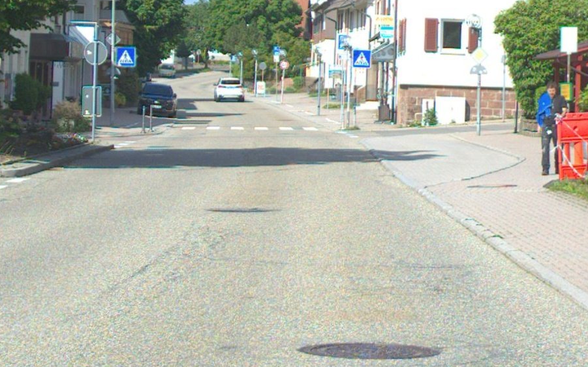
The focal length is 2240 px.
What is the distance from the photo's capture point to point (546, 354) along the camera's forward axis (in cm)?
1300

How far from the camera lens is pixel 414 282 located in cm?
1802

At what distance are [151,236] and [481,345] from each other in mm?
10181

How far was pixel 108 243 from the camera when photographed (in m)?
22.2

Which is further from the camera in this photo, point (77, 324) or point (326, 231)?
point (326, 231)

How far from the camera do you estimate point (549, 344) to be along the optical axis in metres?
13.4

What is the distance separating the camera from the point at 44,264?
19.5 meters

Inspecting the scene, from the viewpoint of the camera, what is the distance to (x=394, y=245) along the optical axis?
72.5ft

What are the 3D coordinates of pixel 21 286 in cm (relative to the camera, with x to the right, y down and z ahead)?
(-208, 78, 1709)

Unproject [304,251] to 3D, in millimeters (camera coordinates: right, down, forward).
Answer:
(97, 641, 21067)

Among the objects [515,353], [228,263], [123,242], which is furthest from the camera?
[123,242]

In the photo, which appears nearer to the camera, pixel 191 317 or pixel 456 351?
pixel 456 351

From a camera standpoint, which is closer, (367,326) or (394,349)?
(394,349)

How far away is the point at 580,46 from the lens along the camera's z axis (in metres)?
59.6

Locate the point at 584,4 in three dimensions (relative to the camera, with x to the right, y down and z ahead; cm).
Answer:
(902, -552, 6929)

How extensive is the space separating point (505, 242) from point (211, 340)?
30.5 ft

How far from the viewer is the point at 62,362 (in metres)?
12.4

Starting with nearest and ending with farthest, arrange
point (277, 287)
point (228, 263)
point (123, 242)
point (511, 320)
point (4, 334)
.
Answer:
point (4, 334)
point (511, 320)
point (277, 287)
point (228, 263)
point (123, 242)

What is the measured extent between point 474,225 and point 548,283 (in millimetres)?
7771

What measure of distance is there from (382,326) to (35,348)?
243 cm

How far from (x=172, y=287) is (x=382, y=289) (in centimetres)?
161

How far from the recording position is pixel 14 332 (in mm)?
14001

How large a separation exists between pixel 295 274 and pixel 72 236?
16.9 ft
